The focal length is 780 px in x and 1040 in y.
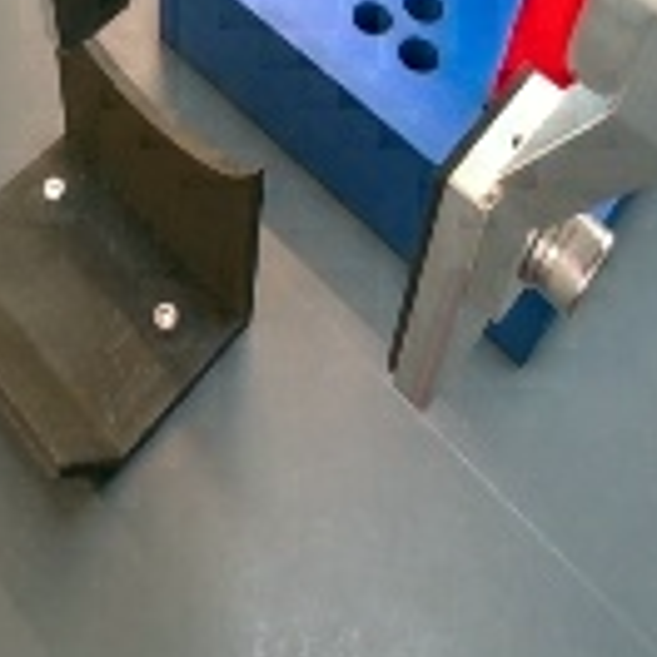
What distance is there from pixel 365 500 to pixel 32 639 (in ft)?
0.438

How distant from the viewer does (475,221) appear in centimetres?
11.7

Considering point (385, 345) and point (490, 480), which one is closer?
point (490, 480)

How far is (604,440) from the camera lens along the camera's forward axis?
1.132 feet

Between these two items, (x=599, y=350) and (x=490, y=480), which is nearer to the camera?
(x=490, y=480)

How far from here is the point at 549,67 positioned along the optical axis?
1.012ft

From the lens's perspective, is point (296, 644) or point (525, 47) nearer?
point (296, 644)

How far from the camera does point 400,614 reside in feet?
0.977

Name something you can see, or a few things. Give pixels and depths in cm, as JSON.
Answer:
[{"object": "dark fixture", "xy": [82, 296], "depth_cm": 32.7}, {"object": "blue board", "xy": [355, 22], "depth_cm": 37.2}]

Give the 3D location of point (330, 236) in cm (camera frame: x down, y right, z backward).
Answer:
(-3.3, 0.0, -37.1)

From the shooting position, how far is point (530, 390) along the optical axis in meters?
0.350

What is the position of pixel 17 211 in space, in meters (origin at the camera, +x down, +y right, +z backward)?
(-0.041, -0.143, -0.341)

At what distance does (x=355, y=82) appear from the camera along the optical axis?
1.133 feet

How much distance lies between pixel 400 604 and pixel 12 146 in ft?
0.796

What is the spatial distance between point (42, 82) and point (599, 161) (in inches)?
13.73

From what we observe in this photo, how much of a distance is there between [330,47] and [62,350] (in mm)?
157

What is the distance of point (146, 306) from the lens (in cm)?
32.9

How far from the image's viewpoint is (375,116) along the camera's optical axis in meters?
0.339
